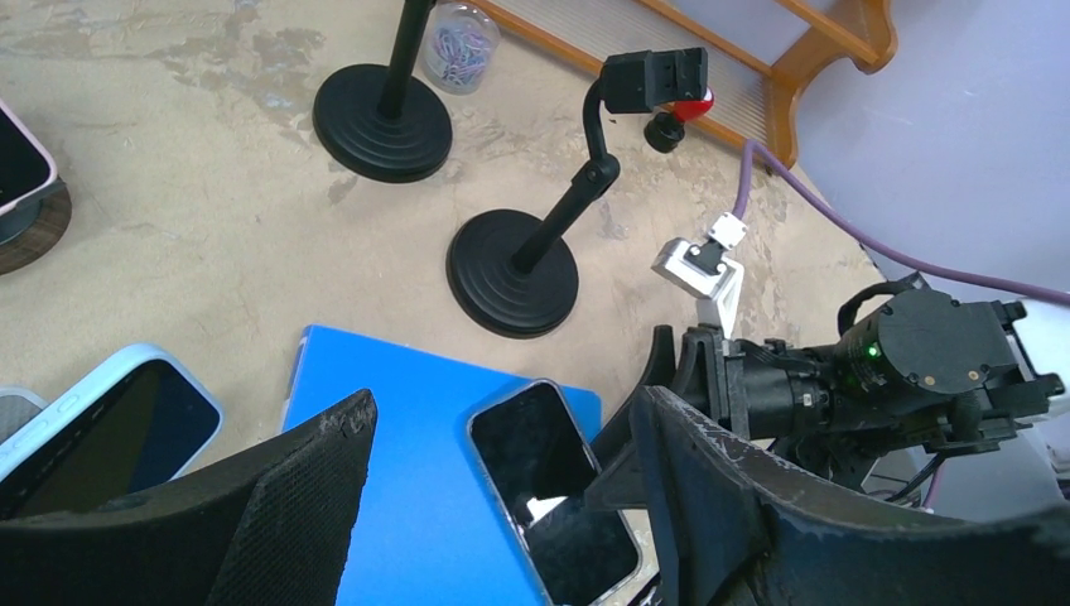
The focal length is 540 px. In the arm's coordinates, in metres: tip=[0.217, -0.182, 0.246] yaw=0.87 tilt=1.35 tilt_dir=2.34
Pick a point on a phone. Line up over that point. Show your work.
Phone: pixel (131, 423)
Spot straight below the gripper: (381, 509)
Offset right in the picture ≈ -0.119 m
Offset up in the picture ≈ 0.016 m
Picture right, in the arm's axes = (cos(yaw), sin(yaw)) = (cos(0.87), sin(0.87)) = (0.645, 0.764)
Picture up, in the arm's axes = (-sin(yaw), cos(yaw)) = (-0.764, 0.645)
Move = offset right · picture right + offset up · picture up = -0.119 · (0.645, 0.764) + 0.016 · (-0.764, 0.645) = (-0.089, -0.081) m
Target = tip + move = (0.217, -0.182) + (-0.089, -0.081) = (0.128, -0.263) m
Distance to move = √((-0.089)² + (-0.081)²) = 0.120 m
Already lined up (within 0.02 m)? 0.120 ≥ 0.02, so no
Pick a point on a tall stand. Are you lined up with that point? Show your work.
Tall stand: pixel (380, 116)
Spot straight below the gripper: (381, 509)
Offset right in the picture ≈ -0.046 m
Offset up in the picture ≈ 0.293 m
Picture right, in the arm's axes = (cos(yaw), sin(yaw)) = (cos(0.87), sin(0.87)) = (0.645, 0.764)
Picture up, in the arm's axes = (-sin(yaw), cos(yaw)) = (-0.764, 0.645)
Move = offset right · picture right + offset up · picture up = -0.046 · (0.645, 0.764) + 0.293 · (-0.764, 0.645) = (-0.254, 0.154) m
Target = tip + move = (0.217, -0.182) + (-0.254, 0.154) = (-0.037, -0.028) m
Distance to move = √((-0.254)² + 0.154²) = 0.297 m
Lined up (within 0.02 m)? 0.297 ≥ 0.02, so no
